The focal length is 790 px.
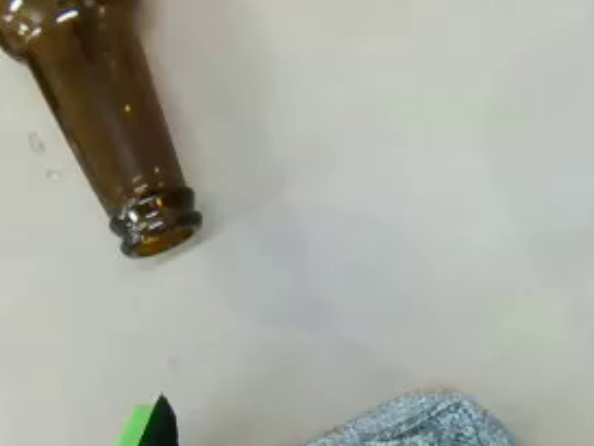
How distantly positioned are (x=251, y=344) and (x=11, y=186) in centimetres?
10.6

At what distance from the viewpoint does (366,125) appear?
0.812 ft

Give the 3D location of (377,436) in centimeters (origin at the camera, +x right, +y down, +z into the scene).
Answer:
(2.4, 6.4, 23.1)

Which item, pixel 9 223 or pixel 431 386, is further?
pixel 9 223

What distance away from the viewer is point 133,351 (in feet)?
0.841

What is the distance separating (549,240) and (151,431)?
0.146 meters

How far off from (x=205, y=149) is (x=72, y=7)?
6.4cm

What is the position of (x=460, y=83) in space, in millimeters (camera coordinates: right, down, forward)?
(51, -44, 243)

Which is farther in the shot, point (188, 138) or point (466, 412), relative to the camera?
point (188, 138)

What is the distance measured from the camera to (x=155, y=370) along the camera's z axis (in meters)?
0.254

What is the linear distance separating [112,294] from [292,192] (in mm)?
70

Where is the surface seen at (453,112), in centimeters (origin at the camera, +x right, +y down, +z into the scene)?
(4.9, -3.5, 24.2)

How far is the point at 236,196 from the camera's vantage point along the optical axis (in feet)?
0.834

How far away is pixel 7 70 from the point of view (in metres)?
0.279

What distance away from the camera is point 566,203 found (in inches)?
9.14

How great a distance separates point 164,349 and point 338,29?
11.9cm

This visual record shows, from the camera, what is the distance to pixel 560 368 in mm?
227

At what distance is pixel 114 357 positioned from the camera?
257 millimetres

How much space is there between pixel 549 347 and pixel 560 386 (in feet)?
0.041

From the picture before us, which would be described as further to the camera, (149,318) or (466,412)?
(149,318)

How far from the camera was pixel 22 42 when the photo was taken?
23.0 cm
